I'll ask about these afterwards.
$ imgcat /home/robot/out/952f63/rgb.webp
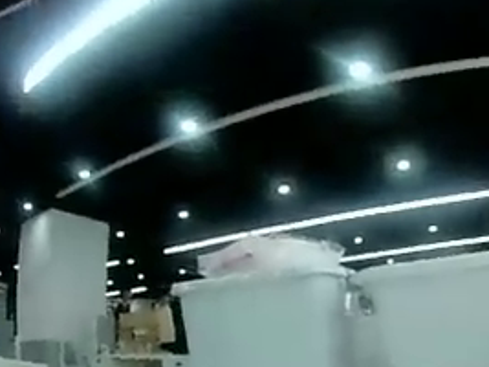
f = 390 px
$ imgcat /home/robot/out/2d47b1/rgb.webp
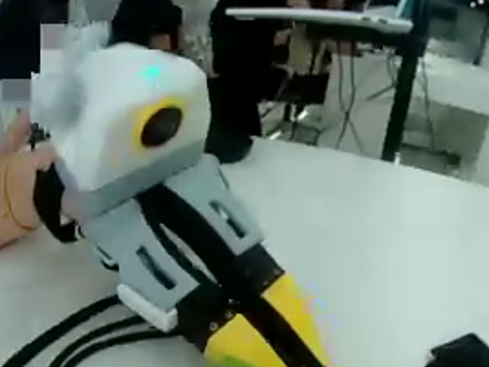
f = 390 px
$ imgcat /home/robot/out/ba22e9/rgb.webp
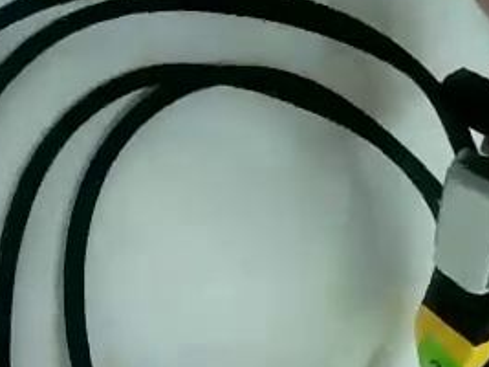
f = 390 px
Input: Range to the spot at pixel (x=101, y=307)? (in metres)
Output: 0.08
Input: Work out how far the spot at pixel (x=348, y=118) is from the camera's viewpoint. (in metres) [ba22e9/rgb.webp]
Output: 0.14
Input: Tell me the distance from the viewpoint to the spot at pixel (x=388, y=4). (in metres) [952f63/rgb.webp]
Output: 2.40
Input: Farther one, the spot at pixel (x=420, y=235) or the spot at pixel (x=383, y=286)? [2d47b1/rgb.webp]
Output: spot at pixel (x=420, y=235)
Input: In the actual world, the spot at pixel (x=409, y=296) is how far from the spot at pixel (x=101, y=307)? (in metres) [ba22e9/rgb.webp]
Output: 0.13
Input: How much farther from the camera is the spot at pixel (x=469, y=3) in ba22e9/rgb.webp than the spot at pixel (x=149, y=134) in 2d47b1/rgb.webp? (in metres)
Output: 0.09
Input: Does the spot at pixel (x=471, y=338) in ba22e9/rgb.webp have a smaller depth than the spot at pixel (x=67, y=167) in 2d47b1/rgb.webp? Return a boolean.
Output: true
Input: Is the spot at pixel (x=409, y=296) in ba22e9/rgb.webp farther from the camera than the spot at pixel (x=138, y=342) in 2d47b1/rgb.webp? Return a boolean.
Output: false
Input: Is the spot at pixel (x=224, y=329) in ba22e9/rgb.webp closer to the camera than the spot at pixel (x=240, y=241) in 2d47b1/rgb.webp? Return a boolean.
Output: true
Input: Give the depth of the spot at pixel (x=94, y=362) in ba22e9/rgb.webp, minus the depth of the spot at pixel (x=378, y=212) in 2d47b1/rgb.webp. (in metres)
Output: -0.27
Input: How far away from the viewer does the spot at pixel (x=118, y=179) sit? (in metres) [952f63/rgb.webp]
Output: 5.02
